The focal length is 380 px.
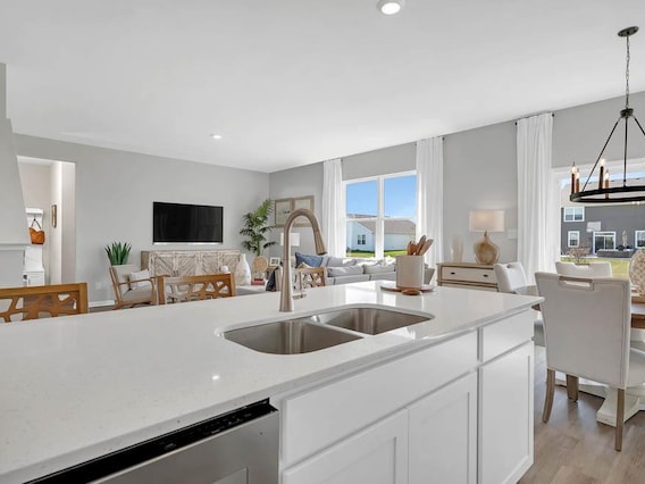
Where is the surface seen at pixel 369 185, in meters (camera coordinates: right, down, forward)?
(0.83, -0.99, 6.73)

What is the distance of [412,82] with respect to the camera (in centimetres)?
359

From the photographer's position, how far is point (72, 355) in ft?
3.01

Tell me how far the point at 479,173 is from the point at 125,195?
554cm

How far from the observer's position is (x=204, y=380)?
75 cm

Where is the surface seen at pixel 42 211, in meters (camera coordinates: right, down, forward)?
(-5.16, -0.56, 7.20)

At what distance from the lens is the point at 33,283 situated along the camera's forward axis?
6927mm

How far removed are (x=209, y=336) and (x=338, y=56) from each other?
8.92 feet

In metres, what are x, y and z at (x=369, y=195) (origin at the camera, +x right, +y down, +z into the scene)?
(0.83, -0.81, 6.73)

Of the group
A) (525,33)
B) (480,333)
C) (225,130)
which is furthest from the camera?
(225,130)

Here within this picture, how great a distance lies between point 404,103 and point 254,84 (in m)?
1.62

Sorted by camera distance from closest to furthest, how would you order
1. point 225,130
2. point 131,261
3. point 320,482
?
point 320,482 < point 225,130 < point 131,261

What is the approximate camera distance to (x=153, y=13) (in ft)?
8.33

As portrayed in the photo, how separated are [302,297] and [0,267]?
2.21 meters

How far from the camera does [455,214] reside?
5348 mm

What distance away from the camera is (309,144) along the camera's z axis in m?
5.97

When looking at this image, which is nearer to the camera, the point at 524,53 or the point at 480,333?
the point at 480,333

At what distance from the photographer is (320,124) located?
4927 millimetres

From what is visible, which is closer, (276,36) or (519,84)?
(276,36)

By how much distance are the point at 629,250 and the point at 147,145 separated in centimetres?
663

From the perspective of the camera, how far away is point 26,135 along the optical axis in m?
5.56

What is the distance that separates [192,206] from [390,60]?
507 cm

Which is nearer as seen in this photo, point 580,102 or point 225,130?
point 580,102
